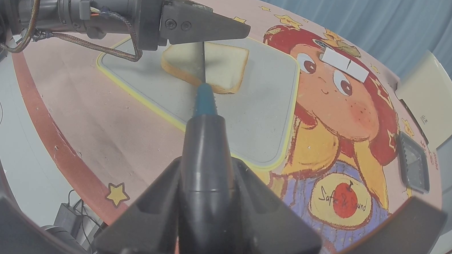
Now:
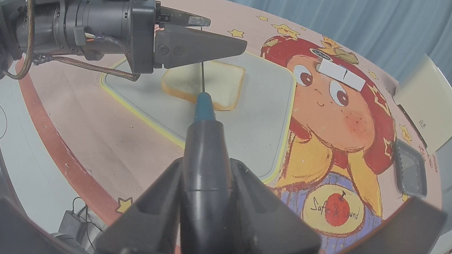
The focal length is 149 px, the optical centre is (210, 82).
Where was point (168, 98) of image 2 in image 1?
[167, 78]
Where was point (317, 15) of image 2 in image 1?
[319, 10]
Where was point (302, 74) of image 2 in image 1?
[305, 62]
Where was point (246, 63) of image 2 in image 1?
[249, 47]
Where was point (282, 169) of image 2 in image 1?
[288, 155]
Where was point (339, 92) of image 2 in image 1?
[343, 82]
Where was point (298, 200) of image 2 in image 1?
[306, 188]
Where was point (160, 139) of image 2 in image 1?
[157, 120]
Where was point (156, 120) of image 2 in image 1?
[153, 101]
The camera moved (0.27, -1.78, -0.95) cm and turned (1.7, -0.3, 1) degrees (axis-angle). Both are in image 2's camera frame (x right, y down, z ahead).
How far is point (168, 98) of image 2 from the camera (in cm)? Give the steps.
In image 1: (167, 78)
Lens distortion: small
Corrected for the turn = (167, 78) rotated by (-1.7, 0.3, -1) degrees = (168, 83)
Shift in y = 83 − 98 = -15 px
Pixels from centre = 83 − 82 = 1 px
Depth = (focal length × move down − pixels from centre × move ahead) ÷ shift = (149 × (-1.78) − 1 × (-0.95)) ÷ (-15) = (-265.22 − (-0.95)) ÷ (-15) = -264.27 ÷ (-15) = 17.6 cm
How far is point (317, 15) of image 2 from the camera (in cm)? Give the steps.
In image 1: (319, 10)
Lens distortion: too large to triangulate
Estimated depth ≈ 73.5 cm
